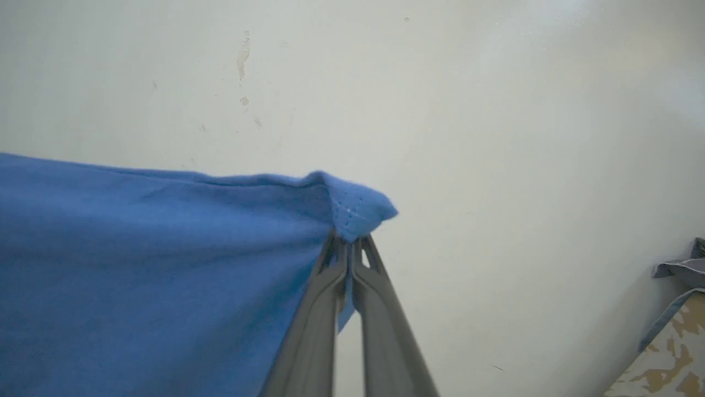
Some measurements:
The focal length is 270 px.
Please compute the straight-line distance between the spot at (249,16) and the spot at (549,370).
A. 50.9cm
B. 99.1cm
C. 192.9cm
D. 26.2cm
B
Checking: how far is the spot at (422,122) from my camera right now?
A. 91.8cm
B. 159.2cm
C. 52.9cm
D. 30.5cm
C
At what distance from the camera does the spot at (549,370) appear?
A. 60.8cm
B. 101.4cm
A
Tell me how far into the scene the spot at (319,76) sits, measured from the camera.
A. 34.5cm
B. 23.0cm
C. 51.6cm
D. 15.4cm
C
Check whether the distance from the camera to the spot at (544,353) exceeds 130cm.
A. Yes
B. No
B
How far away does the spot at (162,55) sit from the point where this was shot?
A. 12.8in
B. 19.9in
B
